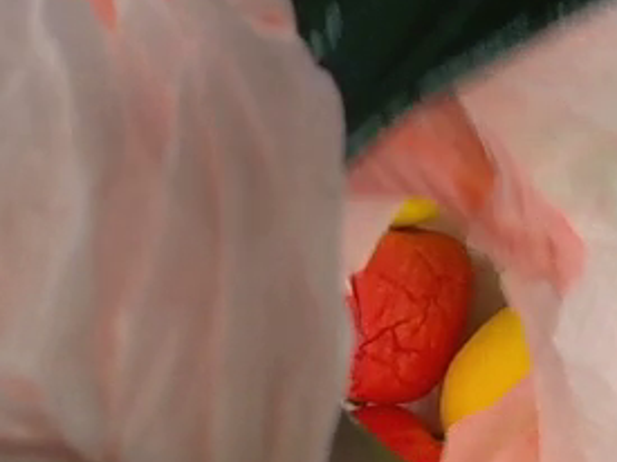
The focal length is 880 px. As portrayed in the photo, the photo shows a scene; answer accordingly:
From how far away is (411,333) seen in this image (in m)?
0.313

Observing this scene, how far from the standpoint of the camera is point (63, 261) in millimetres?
64

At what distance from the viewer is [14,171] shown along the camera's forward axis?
2.56 inches

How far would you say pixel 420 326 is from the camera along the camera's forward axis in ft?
1.028

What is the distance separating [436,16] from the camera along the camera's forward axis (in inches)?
3.35

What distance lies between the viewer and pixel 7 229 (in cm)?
6.4

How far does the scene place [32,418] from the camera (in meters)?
0.064
